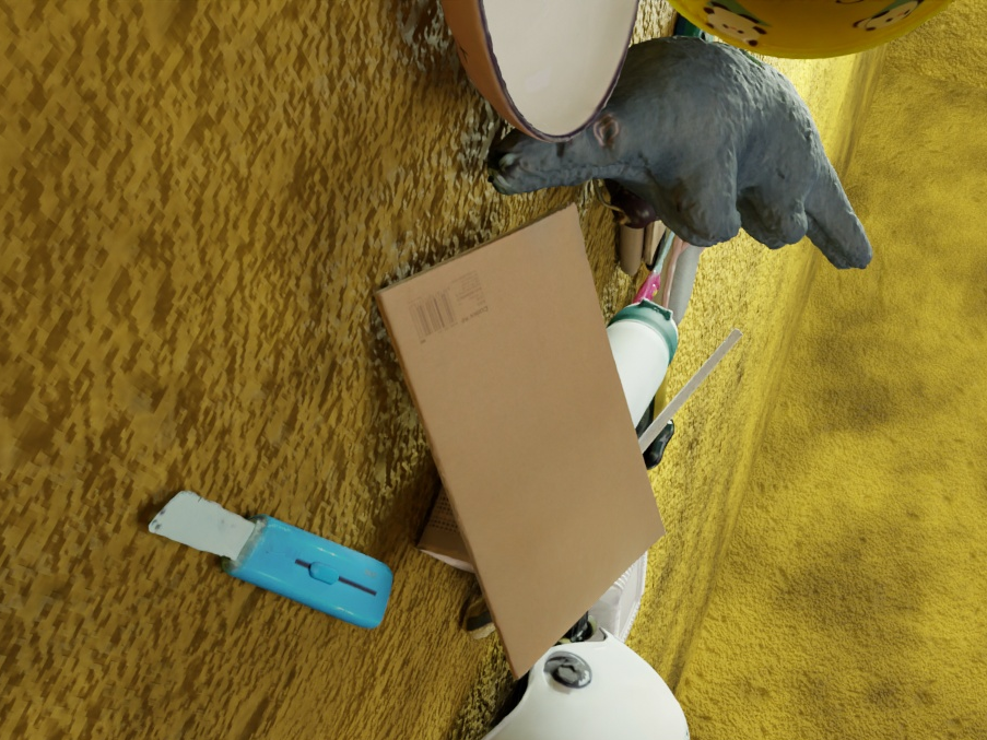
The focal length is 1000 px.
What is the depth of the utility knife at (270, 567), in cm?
43.0
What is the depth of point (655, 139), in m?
0.573
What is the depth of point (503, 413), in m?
0.528
